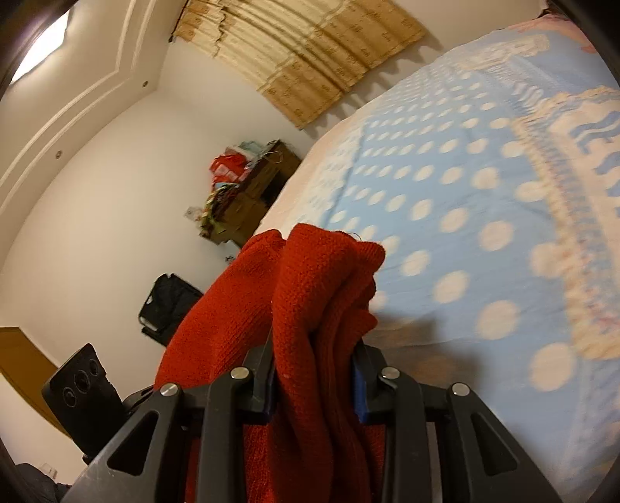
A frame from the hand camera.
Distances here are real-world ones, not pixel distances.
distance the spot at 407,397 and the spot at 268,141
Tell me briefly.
Estimated: 2792 mm.
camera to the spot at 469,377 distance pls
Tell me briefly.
Depth: 117 mm.
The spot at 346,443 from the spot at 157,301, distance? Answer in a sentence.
The distance is about 2132 mm.
